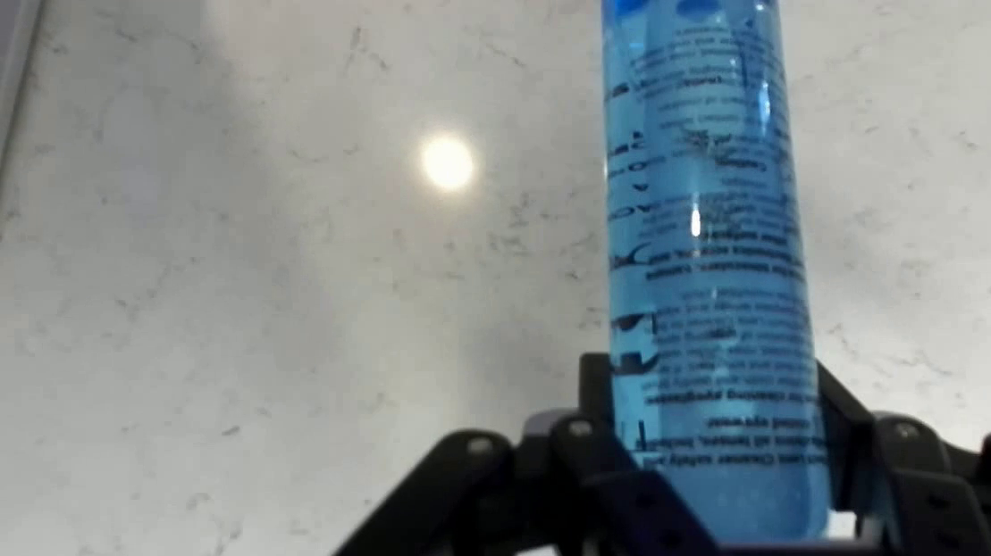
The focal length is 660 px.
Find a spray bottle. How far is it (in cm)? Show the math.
Pixel: (710, 268)
Edge pixels: (609, 280), (803, 259)
Apparent span = sqrt((803 - 609)^2 + (280 - 259)^2) = 195 px
Physical span ≈ 4.3 cm
Distance = focal length * physical span / apparent span = 660 * 4.3 / 195 = 14.6 cm
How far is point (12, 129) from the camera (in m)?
0.24
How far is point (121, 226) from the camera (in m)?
0.23
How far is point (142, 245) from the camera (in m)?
0.23
